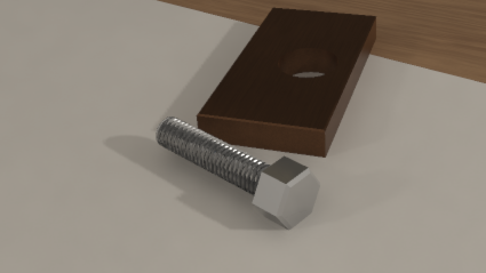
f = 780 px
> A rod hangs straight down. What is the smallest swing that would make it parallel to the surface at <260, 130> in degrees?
About 0 deg.
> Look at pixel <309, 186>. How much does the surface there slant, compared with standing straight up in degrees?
About 0 deg.
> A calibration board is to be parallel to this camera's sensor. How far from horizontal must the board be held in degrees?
About 56 deg.
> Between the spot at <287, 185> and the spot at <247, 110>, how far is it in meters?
About 0.05 m.
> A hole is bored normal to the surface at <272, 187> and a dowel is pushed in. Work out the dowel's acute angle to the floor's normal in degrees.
About 60 deg.
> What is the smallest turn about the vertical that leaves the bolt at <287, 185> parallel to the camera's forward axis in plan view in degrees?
About 43 deg.
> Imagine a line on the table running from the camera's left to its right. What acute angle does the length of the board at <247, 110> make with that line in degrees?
About 71 deg.
